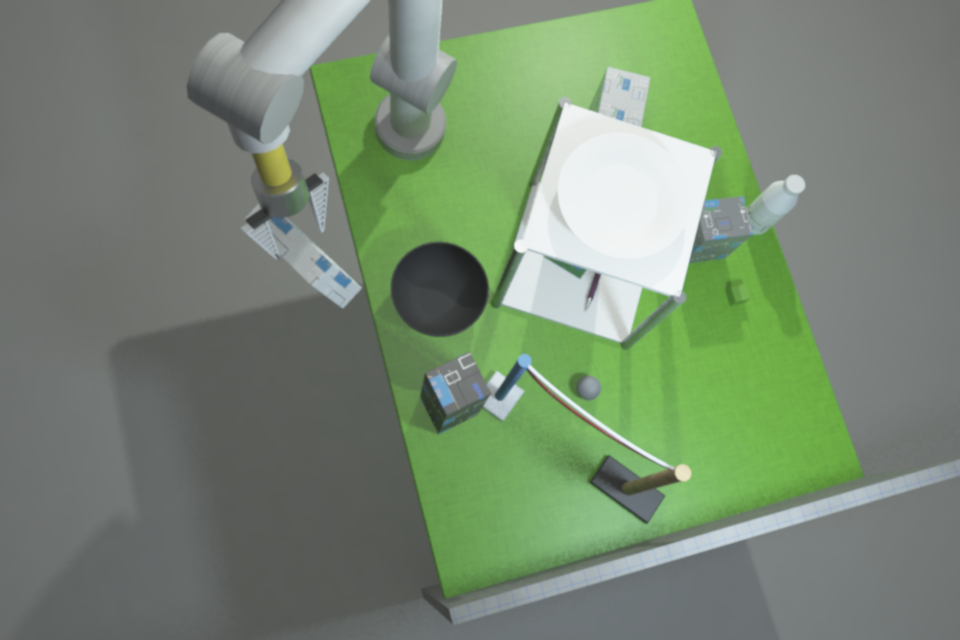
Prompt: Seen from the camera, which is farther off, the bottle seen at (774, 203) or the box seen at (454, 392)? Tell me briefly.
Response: The bottle sits farther back.

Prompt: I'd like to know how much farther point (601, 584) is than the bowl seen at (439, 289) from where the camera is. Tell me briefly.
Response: Point (601, 584) sits 0.52 meters further back.

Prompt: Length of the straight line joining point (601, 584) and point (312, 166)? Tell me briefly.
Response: Roughly 1.16 meters in a straight line.

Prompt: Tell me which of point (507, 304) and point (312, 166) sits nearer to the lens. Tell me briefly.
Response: Point (507, 304) is nearer.

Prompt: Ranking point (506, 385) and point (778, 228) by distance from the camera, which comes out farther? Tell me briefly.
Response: That would be point (778, 228).

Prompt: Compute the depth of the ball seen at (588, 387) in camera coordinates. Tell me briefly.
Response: Close to 1.43 meters.

